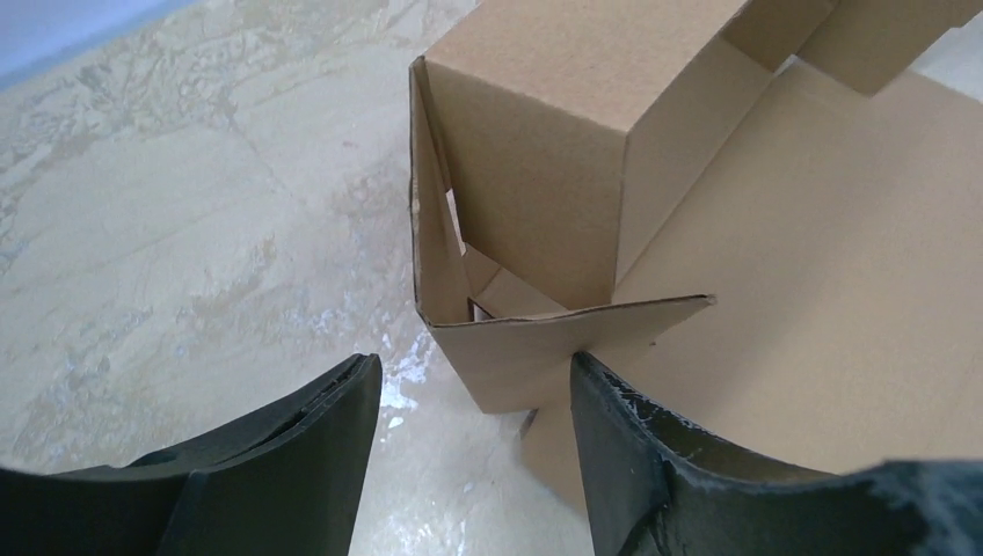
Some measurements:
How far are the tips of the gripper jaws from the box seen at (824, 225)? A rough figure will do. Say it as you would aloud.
two hundred sixty-eight millimetres
